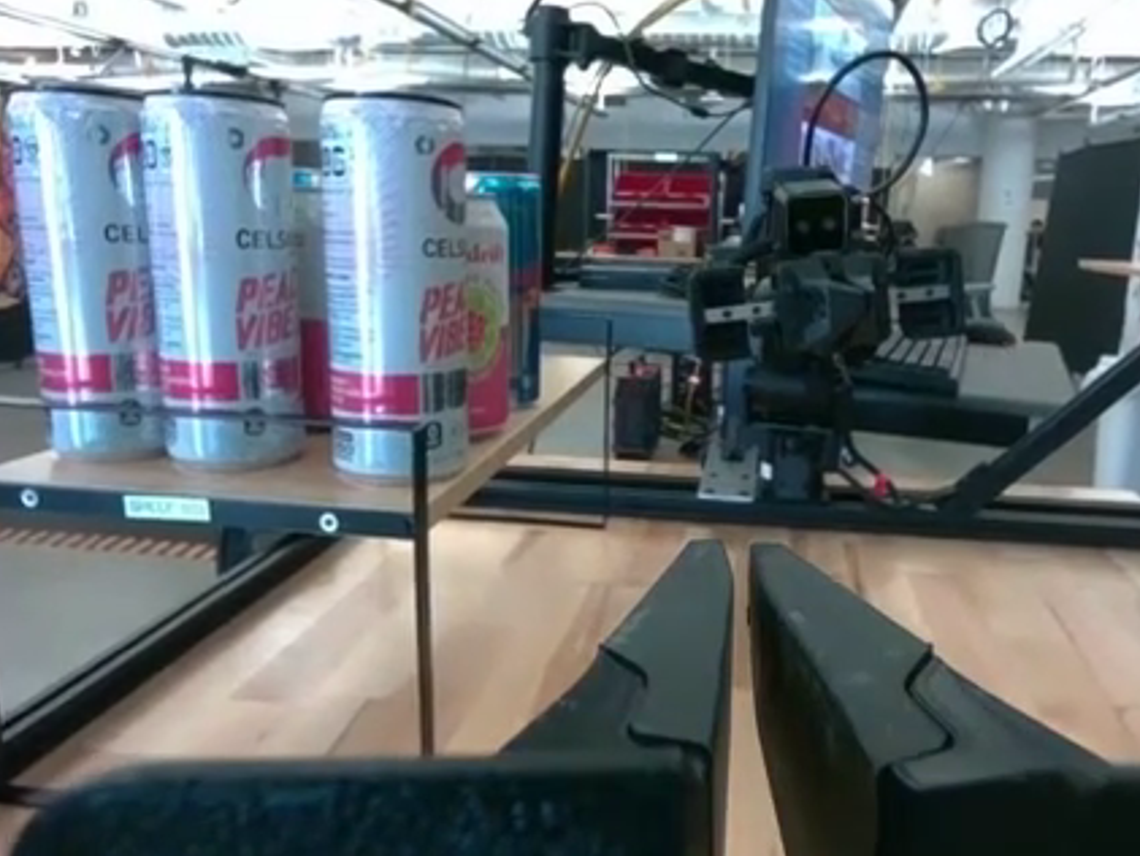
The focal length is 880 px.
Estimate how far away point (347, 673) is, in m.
0.50
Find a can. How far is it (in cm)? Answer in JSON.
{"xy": [71, 125], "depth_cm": 34.5}
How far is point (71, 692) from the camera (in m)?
0.44
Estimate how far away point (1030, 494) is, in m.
0.81
